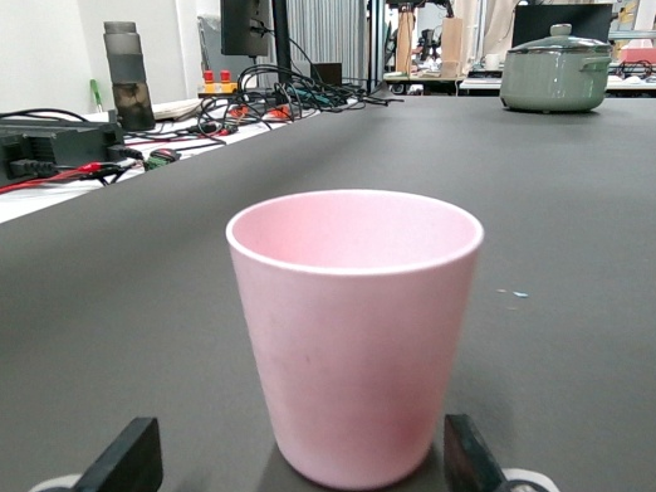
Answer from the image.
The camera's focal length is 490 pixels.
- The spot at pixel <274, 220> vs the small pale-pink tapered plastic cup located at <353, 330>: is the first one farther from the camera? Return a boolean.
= True
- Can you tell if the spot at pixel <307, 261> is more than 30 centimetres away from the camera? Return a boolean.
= False
